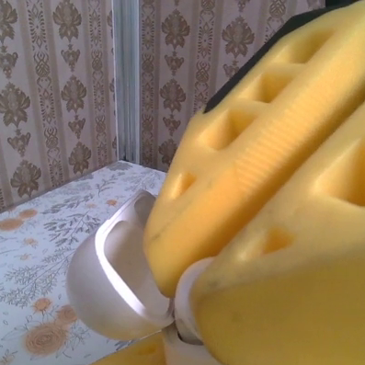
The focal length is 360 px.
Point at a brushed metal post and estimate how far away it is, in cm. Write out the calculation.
Pixel: (128, 83)
Endpoints: (116, 82), (139, 81)
Span in pixels = √((139 - 116)² + (82 - 81)²) = 23 px
Actual span ≈ 5.2 cm
Depth = focal length × actual span / span in pixels = 360 × 5.2 / 23 = 81.4 cm
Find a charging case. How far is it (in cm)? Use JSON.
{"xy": [112, 285], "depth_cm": 5.5}
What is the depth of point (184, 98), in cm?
79.9
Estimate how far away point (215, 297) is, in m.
0.046
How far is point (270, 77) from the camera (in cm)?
7.2
